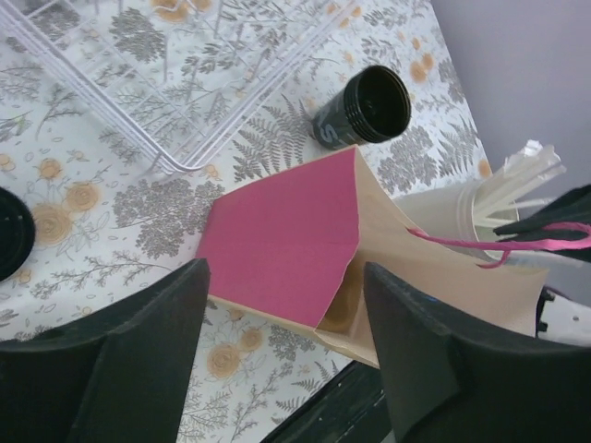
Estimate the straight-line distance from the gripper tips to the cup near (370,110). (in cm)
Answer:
About 37.2 centimeters.
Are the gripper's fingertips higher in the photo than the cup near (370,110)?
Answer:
No.
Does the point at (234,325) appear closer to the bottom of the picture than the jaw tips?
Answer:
Yes.
